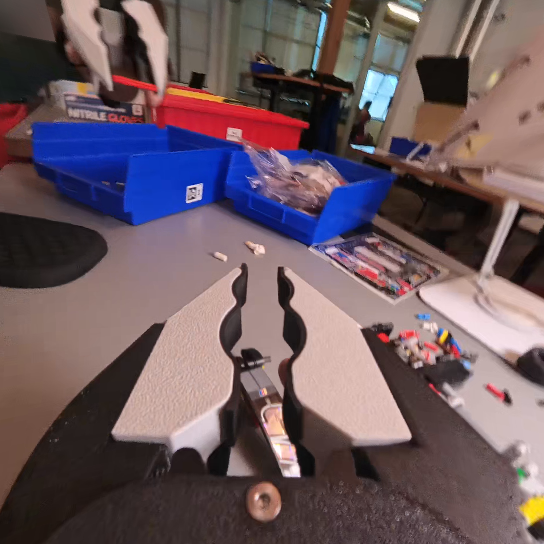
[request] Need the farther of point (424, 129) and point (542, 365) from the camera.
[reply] point (424, 129)
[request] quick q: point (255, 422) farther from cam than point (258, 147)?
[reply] no
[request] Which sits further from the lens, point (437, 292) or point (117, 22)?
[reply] point (437, 292)
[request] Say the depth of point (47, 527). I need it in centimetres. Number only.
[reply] 4.5
